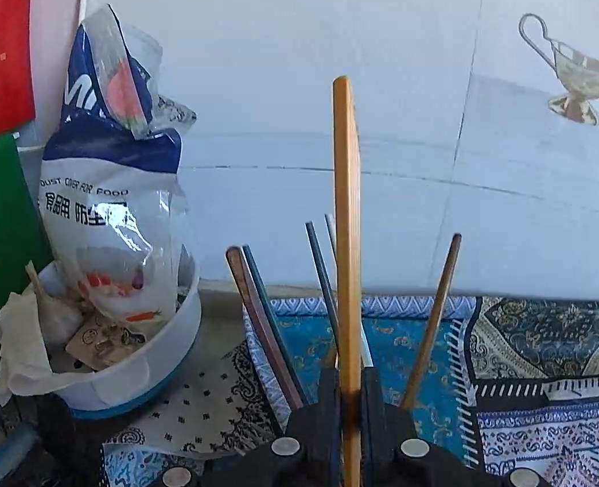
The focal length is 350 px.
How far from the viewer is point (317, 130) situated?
0.901ft

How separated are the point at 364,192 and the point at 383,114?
7.0 cm

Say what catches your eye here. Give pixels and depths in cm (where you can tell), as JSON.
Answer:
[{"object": "pale yellow-orange wooden chopstick", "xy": [347, 242]}, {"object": "wall tiles", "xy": [409, 35], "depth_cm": 21.5}, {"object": "bowl", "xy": [146, 374], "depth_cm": 22.3}]

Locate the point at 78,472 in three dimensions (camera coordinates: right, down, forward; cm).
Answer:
(-17.4, 15.7, 18.2)

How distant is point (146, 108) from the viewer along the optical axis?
0.532ft

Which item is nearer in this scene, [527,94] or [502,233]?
[527,94]

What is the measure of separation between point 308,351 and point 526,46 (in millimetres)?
344

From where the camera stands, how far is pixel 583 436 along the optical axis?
22.0 centimetres

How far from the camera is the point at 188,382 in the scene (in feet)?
0.99

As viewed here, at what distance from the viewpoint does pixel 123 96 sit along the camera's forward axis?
165 mm

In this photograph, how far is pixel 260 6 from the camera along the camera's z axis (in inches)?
8.75

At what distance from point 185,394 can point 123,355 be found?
71 millimetres

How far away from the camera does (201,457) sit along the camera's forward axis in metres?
0.24

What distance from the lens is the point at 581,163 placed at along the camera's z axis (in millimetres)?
235

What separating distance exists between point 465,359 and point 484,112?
24.6 centimetres

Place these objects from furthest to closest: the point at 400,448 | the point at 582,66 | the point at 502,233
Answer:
the point at 502,233
the point at 582,66
the point at 400,448

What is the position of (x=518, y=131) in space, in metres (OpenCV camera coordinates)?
(0.173, -0.099, 0.238)

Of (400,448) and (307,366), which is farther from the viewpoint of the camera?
(307,366)
